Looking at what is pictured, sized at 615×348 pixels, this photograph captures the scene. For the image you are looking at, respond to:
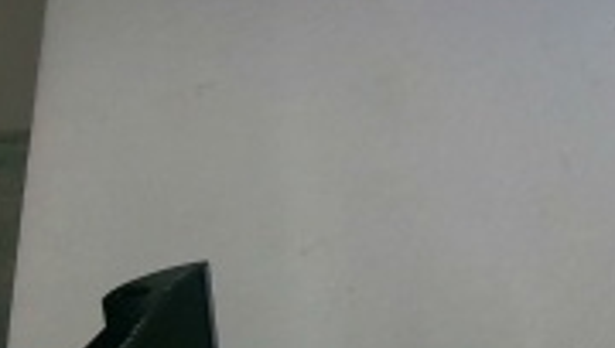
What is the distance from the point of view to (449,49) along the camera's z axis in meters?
0.288

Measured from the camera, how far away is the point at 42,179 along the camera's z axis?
0.893ft

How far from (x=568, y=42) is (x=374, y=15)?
0.078 m

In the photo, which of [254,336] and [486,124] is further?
[486,124]

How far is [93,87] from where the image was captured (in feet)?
0.972

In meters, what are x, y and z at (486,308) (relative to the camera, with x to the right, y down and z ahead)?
(0.055, 0.041, 0.220)

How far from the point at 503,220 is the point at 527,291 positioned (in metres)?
0.028

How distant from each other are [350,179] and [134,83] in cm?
9.4

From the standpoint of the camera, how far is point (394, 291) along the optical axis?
228mm

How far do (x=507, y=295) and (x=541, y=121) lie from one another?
7.3 cm

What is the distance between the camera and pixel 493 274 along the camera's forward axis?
0.744 ft

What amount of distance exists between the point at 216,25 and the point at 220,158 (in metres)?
0.068

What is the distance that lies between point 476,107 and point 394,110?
30 millimetres

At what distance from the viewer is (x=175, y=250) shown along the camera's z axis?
24.7cm

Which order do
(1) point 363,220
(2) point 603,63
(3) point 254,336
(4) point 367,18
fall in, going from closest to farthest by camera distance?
(3) point 254,336 < (1) point 363,220 < (2) point 603,63 < (4) point 367,18

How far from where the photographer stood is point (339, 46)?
0.295m

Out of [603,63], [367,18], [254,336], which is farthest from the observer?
[367,18]

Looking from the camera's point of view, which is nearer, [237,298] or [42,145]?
[237,298]

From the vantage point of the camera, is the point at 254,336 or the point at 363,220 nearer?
the point at 254,336

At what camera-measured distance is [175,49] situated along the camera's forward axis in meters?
0.304

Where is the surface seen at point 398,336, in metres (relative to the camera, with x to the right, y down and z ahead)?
(0.027, 0.049, 0.218)

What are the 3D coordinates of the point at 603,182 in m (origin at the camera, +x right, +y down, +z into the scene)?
(0.100, 0.002, 0.242)

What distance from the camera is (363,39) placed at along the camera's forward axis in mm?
296
